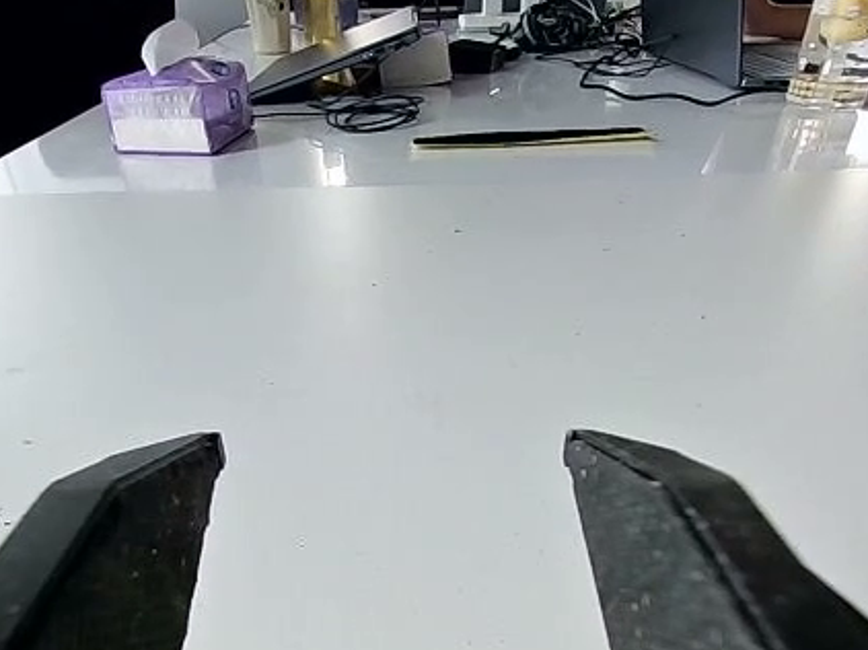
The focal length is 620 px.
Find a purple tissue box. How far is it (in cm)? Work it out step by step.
Pixel: (175, 103)
Edges: (112, 128), (249, 93)
Size in the image = √((249 - 112)² + (128 - 93)²) = 141 px
Actual size ≈ 14.6 cm
Depth = focal length · actual size / size in the image = 620 · 14.6 / 141 = 64.2 cm
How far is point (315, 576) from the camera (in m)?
0.200
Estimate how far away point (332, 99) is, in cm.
84.5
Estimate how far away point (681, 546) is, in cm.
6.6
